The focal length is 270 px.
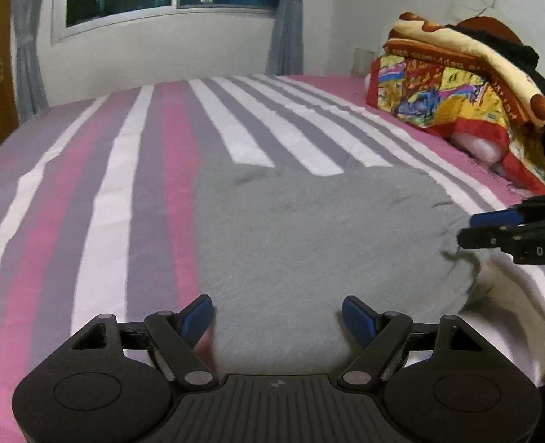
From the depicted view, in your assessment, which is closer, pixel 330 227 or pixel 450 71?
pixel 330 227

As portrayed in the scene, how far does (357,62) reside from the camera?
1.48 meters

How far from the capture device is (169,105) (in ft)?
2.18

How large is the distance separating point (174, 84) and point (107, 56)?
91.4 cm

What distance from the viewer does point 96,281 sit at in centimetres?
20.8

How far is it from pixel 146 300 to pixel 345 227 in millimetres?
180

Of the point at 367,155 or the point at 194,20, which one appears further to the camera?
the point at 194,20

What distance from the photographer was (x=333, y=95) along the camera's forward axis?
878 mm

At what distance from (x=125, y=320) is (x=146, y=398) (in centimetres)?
16.3

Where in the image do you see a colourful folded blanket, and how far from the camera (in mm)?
[455, 90], 571 mm

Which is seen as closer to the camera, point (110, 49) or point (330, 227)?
point (330, 227)

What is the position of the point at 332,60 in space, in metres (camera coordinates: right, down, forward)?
(0.479, -1.327, 1.865)

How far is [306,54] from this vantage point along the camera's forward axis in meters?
1.80

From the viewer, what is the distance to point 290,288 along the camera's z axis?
0.17 metres

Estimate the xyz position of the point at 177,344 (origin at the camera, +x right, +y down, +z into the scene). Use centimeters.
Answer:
(-3.0, 3.8, 7.4)

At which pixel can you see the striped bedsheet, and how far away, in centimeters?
(109,209), 29.1 centimeters

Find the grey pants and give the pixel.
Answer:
(307,238)

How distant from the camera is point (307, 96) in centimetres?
81.8

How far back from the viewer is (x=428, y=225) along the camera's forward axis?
0.739 ft

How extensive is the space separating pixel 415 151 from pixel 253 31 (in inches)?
66.51
